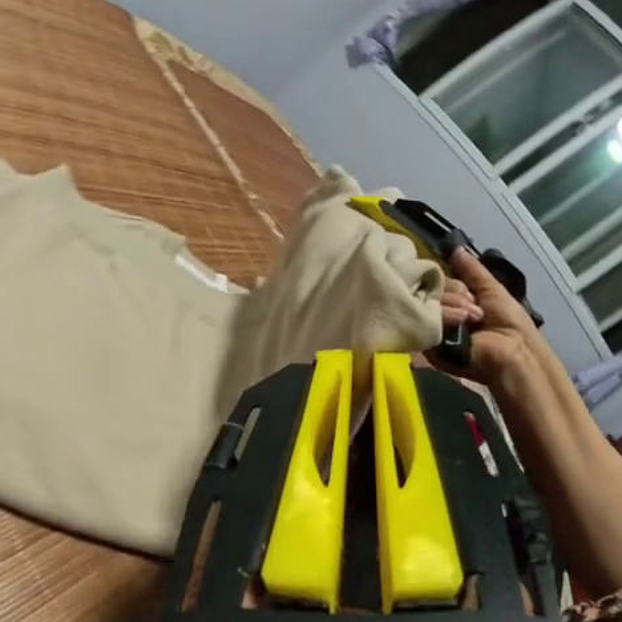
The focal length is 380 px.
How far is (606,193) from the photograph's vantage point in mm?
1989

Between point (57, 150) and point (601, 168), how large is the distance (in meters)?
2.855

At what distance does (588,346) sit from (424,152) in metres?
1.664

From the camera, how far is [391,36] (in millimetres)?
2350

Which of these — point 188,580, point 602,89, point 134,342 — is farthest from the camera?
point 602,89

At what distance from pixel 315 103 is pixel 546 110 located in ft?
5.354

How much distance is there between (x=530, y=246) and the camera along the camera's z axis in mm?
2103

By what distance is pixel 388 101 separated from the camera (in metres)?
2.399

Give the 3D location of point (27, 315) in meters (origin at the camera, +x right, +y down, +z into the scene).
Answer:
(-0.248, -0.004, 0.281)

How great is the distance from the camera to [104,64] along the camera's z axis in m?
0.744

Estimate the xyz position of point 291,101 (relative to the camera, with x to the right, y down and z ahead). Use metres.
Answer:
(-0.177, -1.568, 2.633)

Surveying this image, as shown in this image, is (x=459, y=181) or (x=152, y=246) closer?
(x=152, y=246)

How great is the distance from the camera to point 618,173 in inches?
76.58

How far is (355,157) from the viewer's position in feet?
8.179

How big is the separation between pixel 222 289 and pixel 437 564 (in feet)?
1.670

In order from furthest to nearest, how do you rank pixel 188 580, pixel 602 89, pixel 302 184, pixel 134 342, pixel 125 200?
pixel 602 89, pixel 302 184, pixel 125 200, pixel 134 342, pixel 188 580

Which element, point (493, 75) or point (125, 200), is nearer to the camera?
point (125, 200)

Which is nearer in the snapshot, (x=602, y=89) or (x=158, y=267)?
(x=158, y=267)

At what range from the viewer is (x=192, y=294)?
474 mm

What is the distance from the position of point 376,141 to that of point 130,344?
2.475 m

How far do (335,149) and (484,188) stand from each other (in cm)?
104.2

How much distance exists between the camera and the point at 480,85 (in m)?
2.268

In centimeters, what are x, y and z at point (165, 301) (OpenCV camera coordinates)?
(-17.1, -1.4, 42.9)
